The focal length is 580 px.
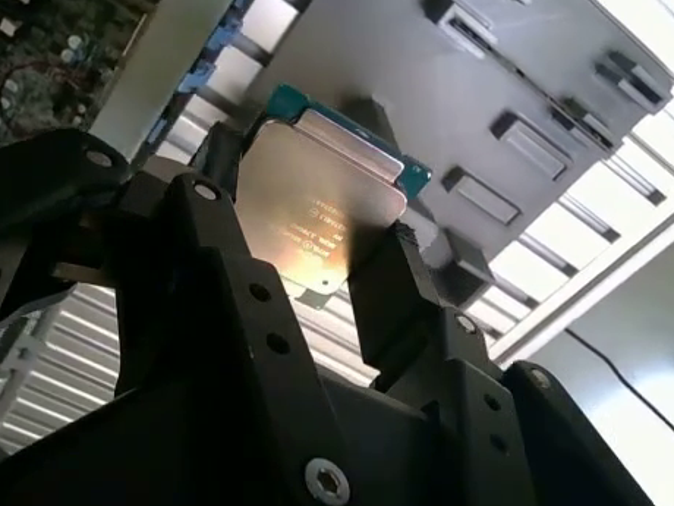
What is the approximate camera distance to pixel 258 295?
8.8 centimetres

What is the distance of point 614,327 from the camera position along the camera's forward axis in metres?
0.543

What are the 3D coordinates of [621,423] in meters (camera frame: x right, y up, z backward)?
(0.273, -0.163, -0.588)

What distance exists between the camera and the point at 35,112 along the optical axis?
32.9cm

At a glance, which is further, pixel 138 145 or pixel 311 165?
pixel 138 145

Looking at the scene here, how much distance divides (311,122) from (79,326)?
39.2cm

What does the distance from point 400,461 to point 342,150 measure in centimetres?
7.4

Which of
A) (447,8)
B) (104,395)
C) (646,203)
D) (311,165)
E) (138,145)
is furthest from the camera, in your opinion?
(104,395)

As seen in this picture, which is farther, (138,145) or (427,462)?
(138,145)

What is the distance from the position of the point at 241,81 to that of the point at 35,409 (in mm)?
363

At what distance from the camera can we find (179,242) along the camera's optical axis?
0.093 meters

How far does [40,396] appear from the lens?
0.500 metres

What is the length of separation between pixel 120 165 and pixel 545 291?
424 millimetres

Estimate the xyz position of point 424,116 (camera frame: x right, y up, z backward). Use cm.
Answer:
(5.5, 8.7, -37.1)

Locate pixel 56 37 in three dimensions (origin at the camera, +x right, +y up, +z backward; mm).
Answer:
(-157, 120, -305)

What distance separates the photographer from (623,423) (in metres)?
0.589

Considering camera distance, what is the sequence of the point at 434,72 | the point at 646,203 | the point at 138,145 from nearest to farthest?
the point at 138,145
the point at 434,72
the point at 646,203

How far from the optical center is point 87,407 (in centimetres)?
51.1

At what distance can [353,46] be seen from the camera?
0.342 metres

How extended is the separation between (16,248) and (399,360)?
7.7 centimetres

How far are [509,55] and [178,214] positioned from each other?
0.309 meters

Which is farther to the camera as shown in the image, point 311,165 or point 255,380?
point 311,165

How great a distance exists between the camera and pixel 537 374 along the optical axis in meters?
0.118
